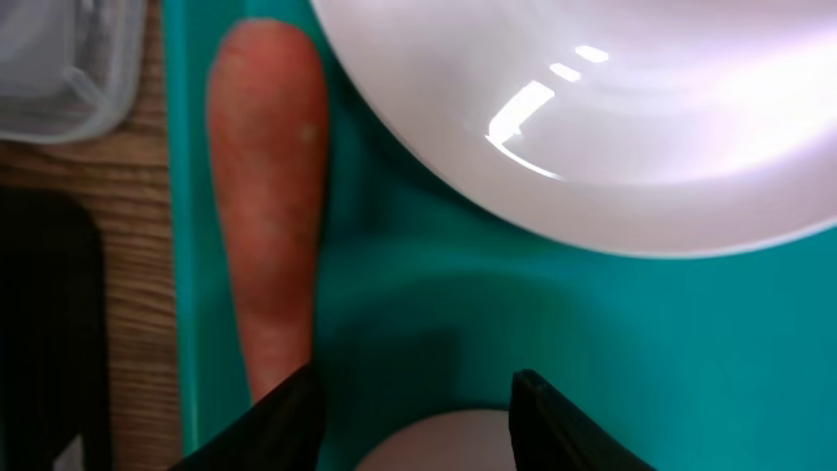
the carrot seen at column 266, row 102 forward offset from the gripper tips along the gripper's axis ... 3.3 cm
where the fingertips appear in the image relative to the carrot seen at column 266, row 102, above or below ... Below
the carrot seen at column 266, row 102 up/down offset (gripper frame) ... Up by 5.7 cm
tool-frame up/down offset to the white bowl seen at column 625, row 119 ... Up by 5.0 cm
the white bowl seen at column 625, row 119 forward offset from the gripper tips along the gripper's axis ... 4.9 cm
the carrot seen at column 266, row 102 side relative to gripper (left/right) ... Left
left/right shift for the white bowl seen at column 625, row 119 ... Right by 5.8 cm
